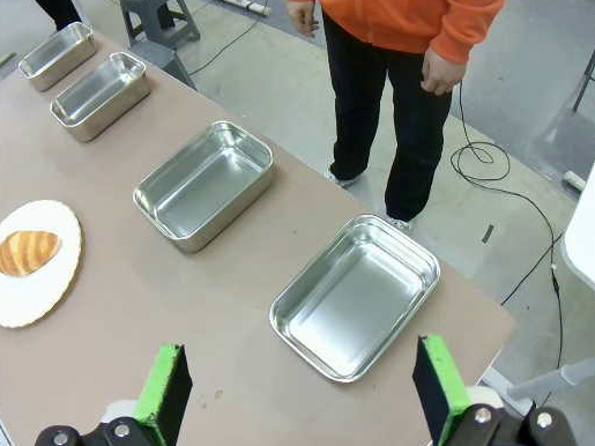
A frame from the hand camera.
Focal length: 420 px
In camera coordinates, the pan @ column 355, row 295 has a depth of 51.0 centimetres.
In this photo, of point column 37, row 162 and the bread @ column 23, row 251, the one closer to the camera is the bread @ column 23, row 251.
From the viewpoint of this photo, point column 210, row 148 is 61.8 centimetres away.
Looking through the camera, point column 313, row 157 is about 176.0 centimetres away.
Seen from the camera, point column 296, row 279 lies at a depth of 47.4 centimetres.
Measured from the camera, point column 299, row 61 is 209.9 centimetres away.
